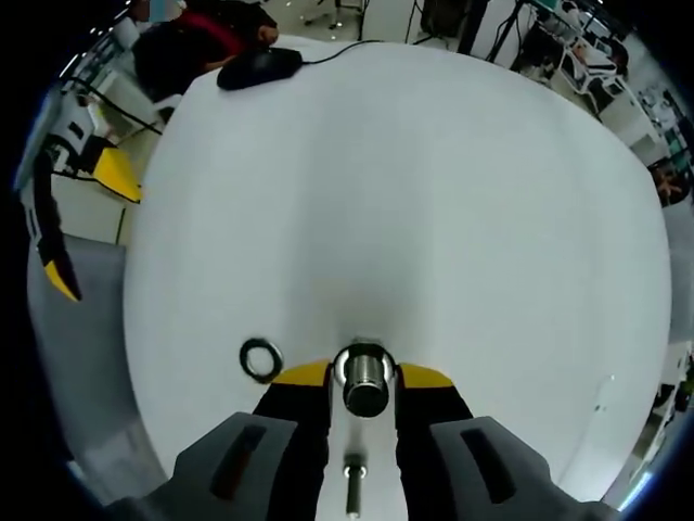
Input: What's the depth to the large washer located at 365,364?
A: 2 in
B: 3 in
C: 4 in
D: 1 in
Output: C
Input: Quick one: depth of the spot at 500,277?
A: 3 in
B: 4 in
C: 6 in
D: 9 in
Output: C
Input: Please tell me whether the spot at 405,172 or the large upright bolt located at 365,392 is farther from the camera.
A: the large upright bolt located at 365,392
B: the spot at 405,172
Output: B
